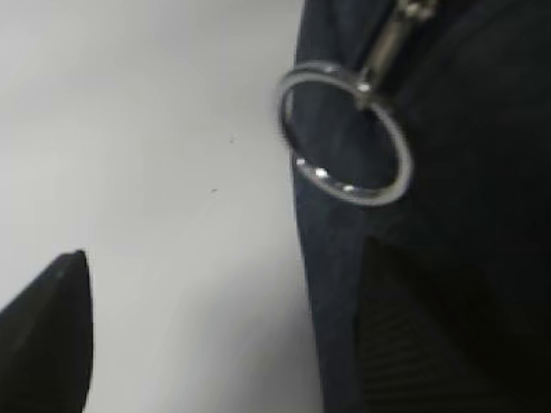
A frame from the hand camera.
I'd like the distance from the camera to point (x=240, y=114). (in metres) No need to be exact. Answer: 0.25
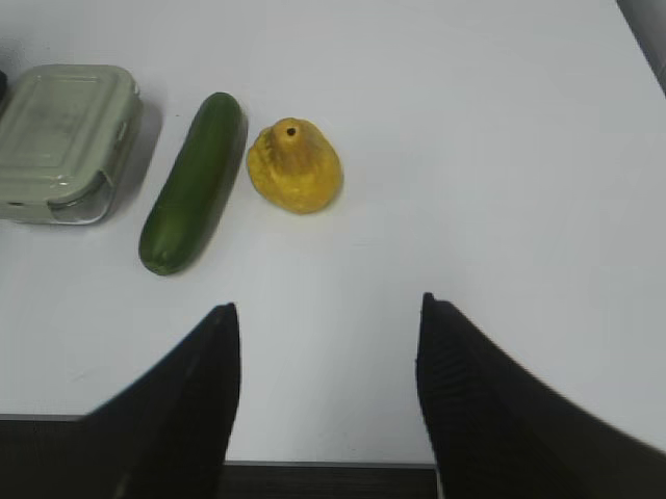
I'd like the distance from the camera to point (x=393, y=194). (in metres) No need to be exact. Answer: 0.42
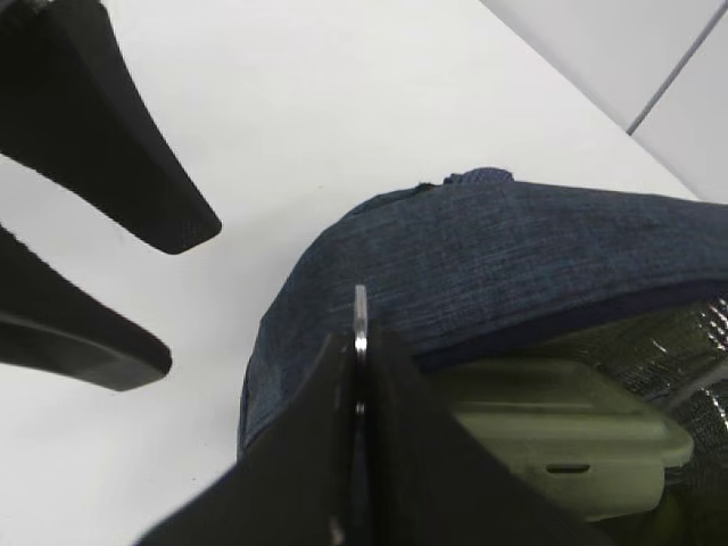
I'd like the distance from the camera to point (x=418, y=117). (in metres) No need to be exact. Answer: 0.50
